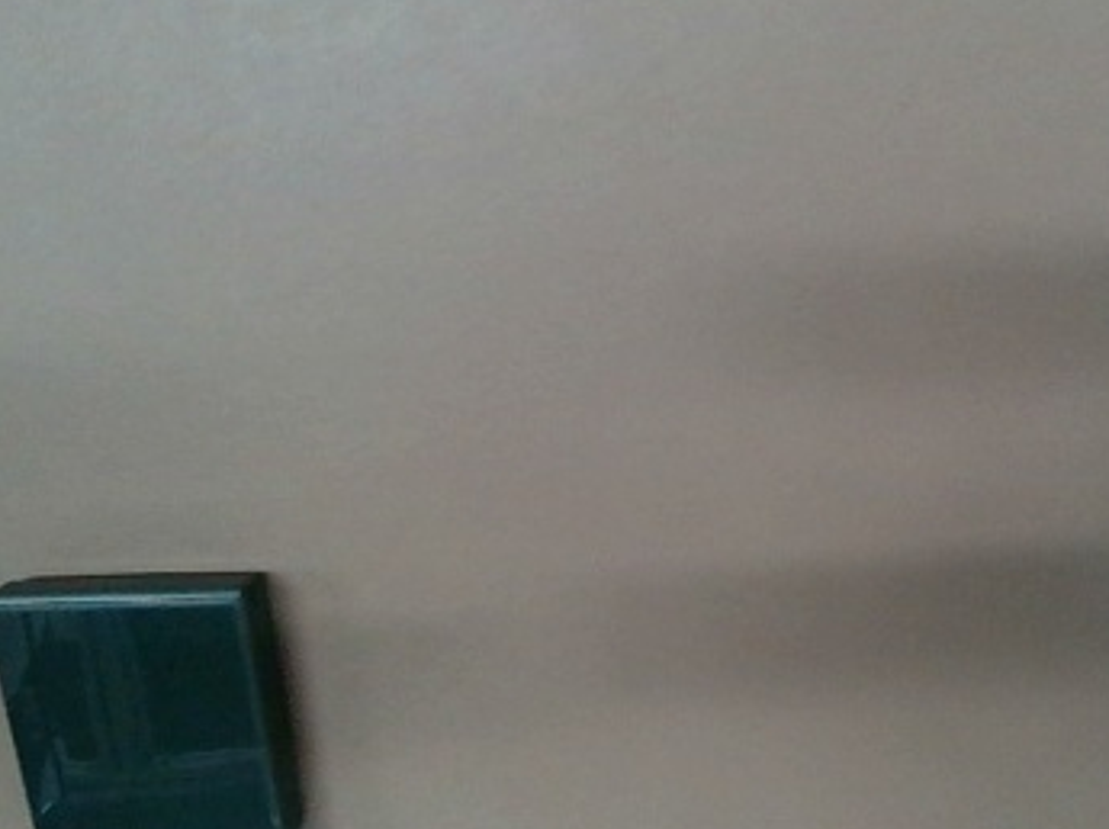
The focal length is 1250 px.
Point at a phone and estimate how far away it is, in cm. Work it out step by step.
Position in the image: (133, 727)
Opposite edges: (15, 738), (287, 706)
Size in pixels = √((287 − 15)² + (738 − 706)²) = 274 px
Real size ≈ 7.4 cm
Depth = focal length × real size / size in pixels = 1250 × 7.4 / 274 = 33.8 cm
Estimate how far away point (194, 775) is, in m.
0.332
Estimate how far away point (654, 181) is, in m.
0.299
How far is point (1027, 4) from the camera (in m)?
0.283
